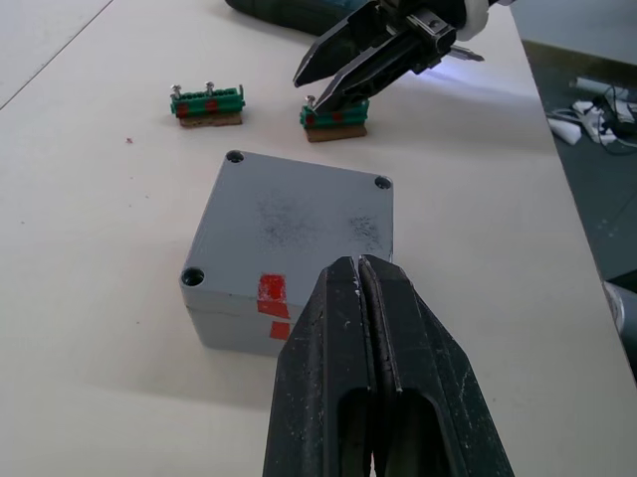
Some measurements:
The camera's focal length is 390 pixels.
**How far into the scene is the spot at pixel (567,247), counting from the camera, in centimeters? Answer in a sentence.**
The range from the camera to the spot at pixel (567,247) is 23.4 cm.

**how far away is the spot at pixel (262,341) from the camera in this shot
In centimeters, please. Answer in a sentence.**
From the lens, the spot at pixel (262,341) is about 15.8 cm away.

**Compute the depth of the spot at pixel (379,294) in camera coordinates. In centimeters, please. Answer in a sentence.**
The distance from the camera to the spot at pixel (379,294) comes out to 7.4 cm.

